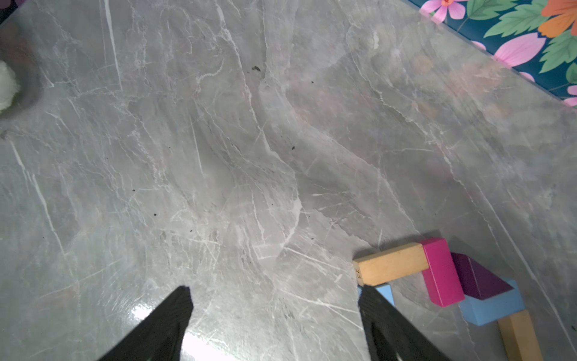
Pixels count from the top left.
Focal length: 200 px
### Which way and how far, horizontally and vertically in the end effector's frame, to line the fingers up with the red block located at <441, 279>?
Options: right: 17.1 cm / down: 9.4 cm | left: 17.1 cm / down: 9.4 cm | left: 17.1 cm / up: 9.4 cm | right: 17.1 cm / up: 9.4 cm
right: 17.1 cm / down: 9.4 cm

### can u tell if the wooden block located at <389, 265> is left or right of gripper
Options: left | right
right

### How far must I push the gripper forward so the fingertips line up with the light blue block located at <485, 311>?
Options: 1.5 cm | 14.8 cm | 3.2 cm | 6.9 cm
6.9 cm

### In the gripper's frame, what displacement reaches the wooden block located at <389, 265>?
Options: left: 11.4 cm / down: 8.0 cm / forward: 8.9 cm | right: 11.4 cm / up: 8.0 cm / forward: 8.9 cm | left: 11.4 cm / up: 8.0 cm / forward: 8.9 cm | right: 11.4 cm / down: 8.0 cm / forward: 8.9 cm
right: 11.4 cm / down: 8.0 cm / forward: 8.9 cm

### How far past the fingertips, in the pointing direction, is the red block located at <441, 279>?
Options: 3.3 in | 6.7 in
3.3 in

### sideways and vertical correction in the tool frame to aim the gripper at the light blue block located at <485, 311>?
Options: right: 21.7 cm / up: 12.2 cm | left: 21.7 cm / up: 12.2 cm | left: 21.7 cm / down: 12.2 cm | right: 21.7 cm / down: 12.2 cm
right: 21.7 cm / down: 12.2 cm

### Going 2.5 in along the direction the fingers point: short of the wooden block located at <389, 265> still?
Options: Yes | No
Yes

